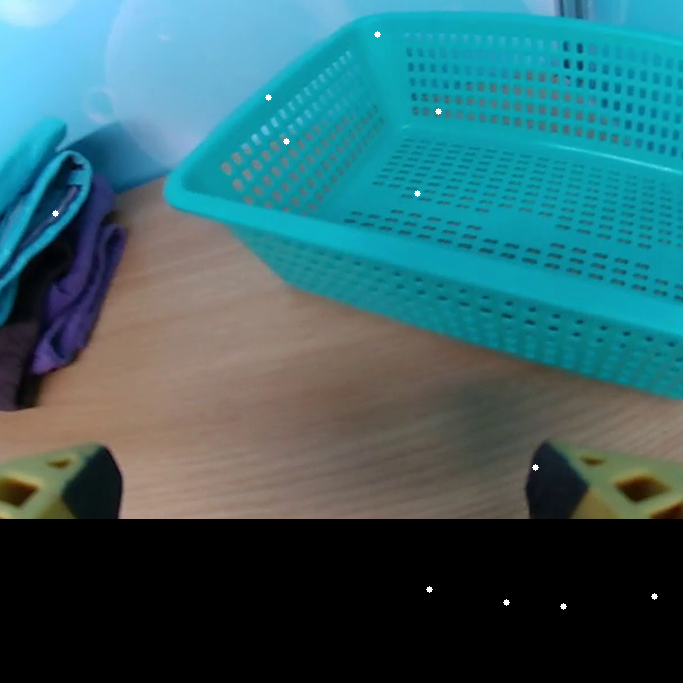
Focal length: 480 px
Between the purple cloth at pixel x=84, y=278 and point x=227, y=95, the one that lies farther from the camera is point x=227, y=95.
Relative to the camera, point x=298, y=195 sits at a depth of 34 cm.
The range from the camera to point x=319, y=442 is 24 cm.
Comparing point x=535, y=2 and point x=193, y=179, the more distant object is point x=535, y=2.
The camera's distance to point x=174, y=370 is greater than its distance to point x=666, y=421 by 11 cm.
